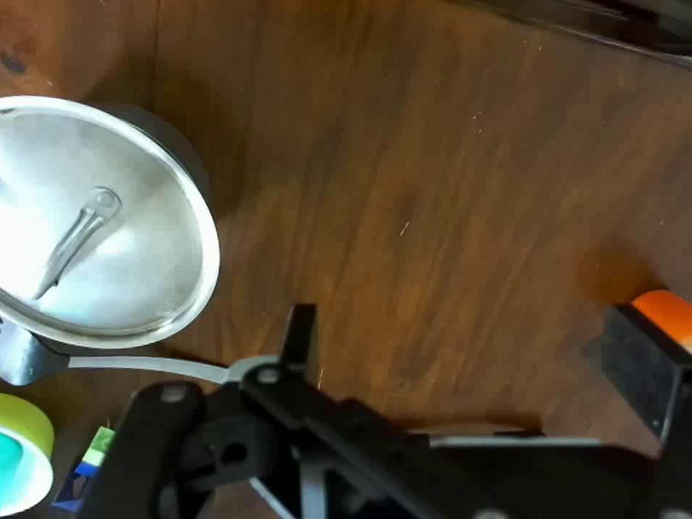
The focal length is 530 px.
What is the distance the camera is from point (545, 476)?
0.086 metres

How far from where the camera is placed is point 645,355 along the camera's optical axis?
0.436ft

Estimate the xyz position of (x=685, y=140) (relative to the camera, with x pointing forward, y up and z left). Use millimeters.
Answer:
(457, 105, -298)

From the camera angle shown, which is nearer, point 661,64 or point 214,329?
point 661,64

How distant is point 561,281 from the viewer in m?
0.522

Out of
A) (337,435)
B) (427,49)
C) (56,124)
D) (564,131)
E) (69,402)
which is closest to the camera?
(337,435)

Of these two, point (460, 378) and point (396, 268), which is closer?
point (396, 268)

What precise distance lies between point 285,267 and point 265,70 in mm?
175

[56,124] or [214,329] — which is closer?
[56,124]

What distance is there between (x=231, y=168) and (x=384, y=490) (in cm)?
39.5

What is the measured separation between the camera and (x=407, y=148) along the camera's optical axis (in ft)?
1.458

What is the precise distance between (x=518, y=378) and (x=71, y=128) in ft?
1.609

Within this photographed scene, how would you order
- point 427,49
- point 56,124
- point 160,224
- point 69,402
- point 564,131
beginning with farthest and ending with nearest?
point 69,402 > point 564,131 > point 427,49 > point 160,224 > point 56,124

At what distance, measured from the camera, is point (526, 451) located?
0.093 meters

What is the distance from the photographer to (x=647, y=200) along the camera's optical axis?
48.3 centimetres

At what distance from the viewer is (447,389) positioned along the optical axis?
58.5 centimetres

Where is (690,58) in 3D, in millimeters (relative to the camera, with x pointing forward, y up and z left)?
(424, 164, -281)

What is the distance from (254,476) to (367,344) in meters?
0.435

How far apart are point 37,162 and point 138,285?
0.103 m

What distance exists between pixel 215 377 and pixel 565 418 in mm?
408

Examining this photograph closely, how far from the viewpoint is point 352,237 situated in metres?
0.482

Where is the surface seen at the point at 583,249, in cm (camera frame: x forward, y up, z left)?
(50.5, 1.0, -23.0)

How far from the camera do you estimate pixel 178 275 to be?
38.7 cm
